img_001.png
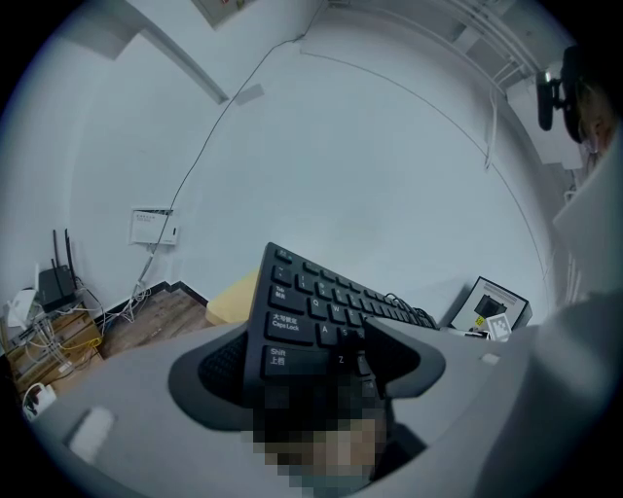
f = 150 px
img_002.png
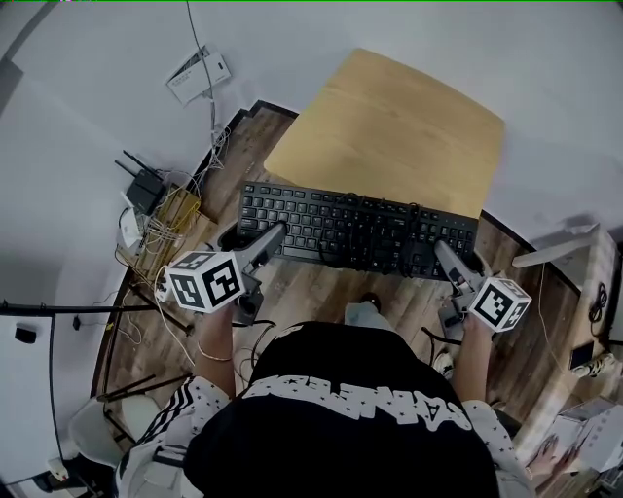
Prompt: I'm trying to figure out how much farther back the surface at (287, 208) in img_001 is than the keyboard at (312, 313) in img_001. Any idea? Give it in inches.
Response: around 26.8 in

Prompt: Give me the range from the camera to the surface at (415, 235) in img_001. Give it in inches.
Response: around 30.5 in

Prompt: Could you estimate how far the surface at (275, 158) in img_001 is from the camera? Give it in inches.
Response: around 29.0 in

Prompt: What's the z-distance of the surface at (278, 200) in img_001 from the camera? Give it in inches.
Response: around 30.7 in

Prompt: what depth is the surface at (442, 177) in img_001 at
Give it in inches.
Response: around 27.6 in

